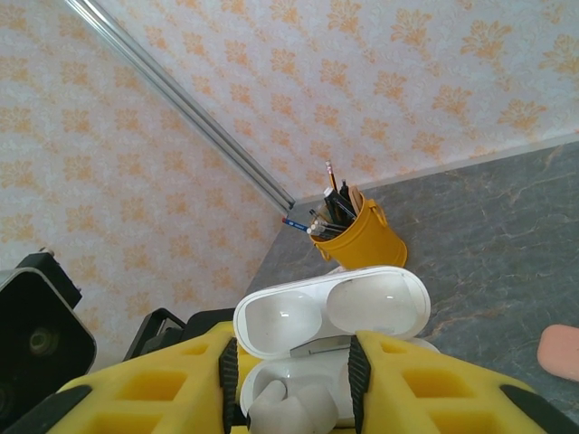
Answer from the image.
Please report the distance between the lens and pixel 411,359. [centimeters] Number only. 7.2
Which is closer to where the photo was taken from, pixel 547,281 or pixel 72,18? pixel 547,281
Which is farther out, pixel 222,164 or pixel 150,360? pixel 222,164
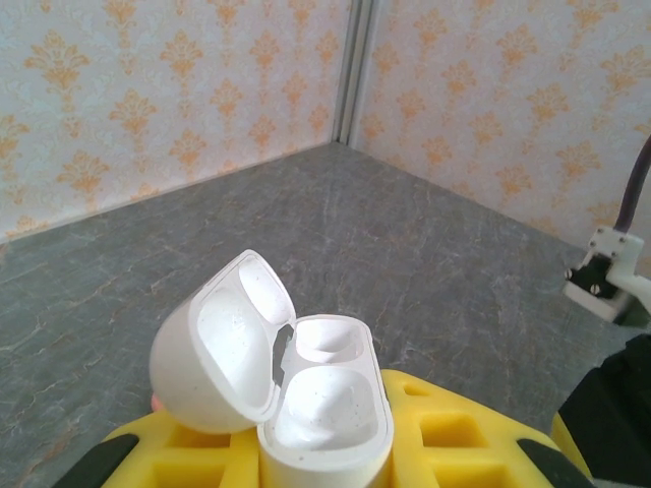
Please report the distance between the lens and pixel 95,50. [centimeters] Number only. 42.7
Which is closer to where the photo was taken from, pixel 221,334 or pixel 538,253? pixel 221,334
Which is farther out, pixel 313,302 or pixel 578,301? pixel 313,302
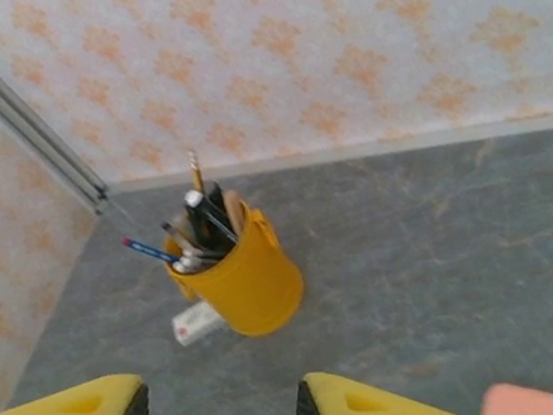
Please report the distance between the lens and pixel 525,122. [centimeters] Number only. 62.1
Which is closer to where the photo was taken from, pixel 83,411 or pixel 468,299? pixel 83,411
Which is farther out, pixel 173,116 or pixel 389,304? pixel 173,116
